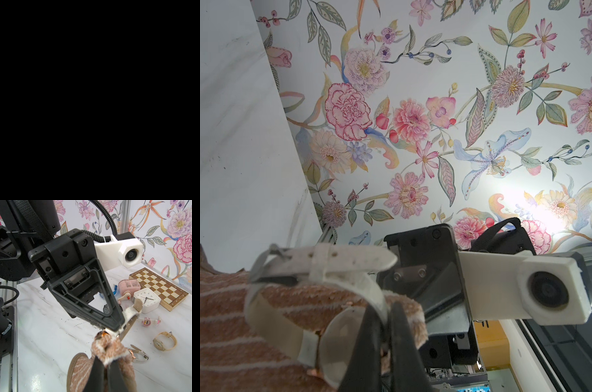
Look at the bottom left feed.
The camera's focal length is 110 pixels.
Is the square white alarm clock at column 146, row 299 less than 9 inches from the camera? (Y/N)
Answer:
N
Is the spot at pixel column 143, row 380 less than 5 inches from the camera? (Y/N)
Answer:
N
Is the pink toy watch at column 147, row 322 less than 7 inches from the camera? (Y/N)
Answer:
N
